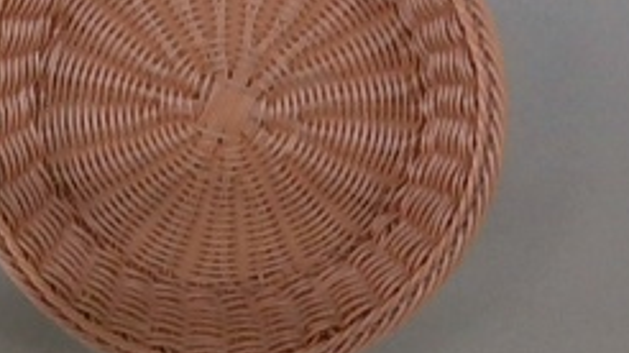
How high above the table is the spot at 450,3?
2.1 in.
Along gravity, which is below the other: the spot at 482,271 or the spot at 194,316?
The spot at 482,271.
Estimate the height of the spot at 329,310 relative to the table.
1.4 in.
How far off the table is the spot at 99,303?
1.6 in.
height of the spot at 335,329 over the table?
1.9 in.
